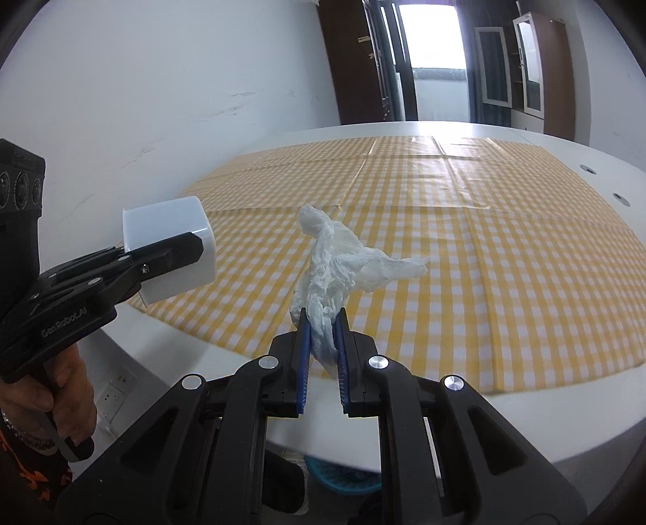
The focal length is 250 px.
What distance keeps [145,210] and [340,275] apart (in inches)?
6.02

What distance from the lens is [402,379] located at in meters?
0.069

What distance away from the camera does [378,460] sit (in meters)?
0.120

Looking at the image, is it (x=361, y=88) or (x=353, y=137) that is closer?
(x=353, y=137)

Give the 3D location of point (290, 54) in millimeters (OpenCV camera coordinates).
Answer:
(-213, -1386, 1266)

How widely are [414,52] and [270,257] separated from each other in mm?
3574

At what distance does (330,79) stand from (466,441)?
8.253ft

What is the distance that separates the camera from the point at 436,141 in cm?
64.0

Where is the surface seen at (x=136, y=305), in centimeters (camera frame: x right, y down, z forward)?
(-28.5, 7.5, 29.7)

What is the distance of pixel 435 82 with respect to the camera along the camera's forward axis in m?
2.445

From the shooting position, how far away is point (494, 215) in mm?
298

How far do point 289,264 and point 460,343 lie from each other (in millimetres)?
212

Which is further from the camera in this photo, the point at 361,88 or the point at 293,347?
the point at 361,88

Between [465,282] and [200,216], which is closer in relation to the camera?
[200,216]

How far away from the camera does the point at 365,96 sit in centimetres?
195.7

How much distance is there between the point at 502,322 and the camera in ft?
0.572

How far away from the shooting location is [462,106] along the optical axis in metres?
2.489

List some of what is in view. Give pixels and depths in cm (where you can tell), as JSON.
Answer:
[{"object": "crumpled white tissue", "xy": [343, 263], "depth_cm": 14.0}, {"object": "blue basket", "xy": [343, 476]}]
